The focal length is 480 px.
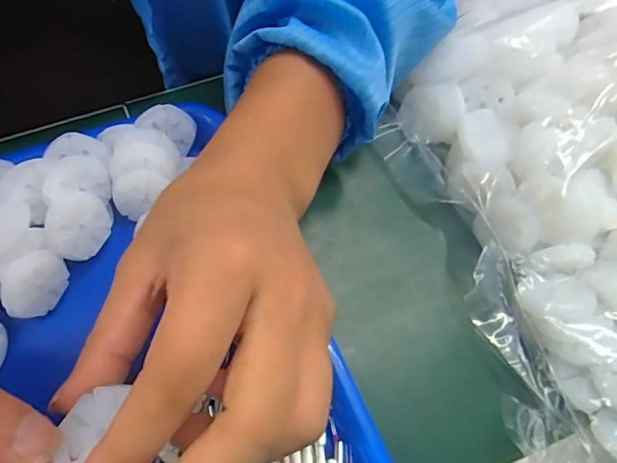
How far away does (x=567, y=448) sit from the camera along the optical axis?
261 millimetres

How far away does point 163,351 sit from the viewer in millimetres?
140

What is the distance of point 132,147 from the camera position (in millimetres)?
260

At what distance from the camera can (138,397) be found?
136 mm

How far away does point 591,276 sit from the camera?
287mm

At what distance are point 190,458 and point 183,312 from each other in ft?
0.145

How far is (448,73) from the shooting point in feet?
1.046

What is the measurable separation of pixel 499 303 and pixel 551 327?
0.097ft

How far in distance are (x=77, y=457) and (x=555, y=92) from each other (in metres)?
0.315

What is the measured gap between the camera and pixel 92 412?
0.530ft

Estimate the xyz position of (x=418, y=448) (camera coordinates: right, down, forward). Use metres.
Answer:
(0.059, 0.119, 0.265)

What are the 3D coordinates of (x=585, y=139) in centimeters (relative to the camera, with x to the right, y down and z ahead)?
(14.4, -4.8, 27.5)

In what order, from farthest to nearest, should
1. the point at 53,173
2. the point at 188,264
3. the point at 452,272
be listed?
the point at 452,272, the point at 53,173, the point at 188,264

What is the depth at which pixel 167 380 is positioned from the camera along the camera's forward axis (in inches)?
5.34

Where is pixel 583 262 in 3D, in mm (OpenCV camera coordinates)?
(154, 18, 291)

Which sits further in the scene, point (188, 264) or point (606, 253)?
point (606, 253)

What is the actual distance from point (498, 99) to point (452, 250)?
102mm

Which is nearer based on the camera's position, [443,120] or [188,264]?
[188,264]

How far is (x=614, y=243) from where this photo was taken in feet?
0.967

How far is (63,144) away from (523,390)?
0.290m

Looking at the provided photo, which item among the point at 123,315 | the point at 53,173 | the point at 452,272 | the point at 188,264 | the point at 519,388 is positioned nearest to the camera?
the point at 188,264

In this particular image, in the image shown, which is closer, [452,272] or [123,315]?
[123,315]

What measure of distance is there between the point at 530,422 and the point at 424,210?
0.137 m
